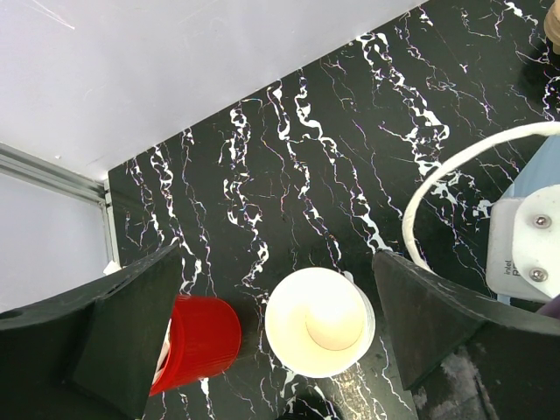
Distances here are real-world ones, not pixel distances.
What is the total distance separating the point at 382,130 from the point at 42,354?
47.1 centimetres

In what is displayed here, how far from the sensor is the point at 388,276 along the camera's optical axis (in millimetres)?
131

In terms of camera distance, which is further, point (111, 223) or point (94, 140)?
point (111, 223)

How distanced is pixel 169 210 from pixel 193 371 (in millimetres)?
275

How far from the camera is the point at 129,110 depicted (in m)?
0.517

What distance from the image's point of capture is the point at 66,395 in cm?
7.2

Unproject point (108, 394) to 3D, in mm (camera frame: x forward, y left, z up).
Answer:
(89, 45, -48)

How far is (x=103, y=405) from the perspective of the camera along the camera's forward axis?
8.7 cm

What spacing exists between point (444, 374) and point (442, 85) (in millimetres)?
467

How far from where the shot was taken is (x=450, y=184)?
1.389 feet

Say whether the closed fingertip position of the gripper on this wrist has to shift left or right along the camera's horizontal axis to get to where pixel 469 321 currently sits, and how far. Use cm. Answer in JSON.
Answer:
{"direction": "right", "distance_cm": 4.4}

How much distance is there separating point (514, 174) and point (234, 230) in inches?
14.53

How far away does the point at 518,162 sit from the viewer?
40.4 centimetres

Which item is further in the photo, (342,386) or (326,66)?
(326,66)

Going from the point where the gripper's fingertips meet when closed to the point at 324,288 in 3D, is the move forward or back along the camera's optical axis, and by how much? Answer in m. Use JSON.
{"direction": "forward", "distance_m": 0.186}

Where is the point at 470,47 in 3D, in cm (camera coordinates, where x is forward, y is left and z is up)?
(46.1, -25.9, 22.6)

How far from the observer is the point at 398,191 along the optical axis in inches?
17.44

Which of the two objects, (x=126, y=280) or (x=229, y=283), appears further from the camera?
(x=229, y=283)

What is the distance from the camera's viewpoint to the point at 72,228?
58.1cm

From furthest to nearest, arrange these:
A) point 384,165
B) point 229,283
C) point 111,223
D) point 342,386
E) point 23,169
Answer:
point 111,223 → point 23,169 → point 229,283 → point 384,165 → point 342,386

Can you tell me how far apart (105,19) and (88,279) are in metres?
0.402

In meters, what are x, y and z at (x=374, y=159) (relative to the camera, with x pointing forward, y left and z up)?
(0.465, -0.127, 0.073)

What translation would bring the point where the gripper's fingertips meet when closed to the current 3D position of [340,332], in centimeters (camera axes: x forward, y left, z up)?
(20.4, -6.4, -10.5)

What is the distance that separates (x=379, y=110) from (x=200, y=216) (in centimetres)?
31.0

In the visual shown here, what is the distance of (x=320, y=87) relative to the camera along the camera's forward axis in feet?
1.724

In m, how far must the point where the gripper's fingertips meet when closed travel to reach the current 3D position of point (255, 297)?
0.336

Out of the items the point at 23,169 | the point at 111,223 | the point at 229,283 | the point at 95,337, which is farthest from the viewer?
the point at 111,223
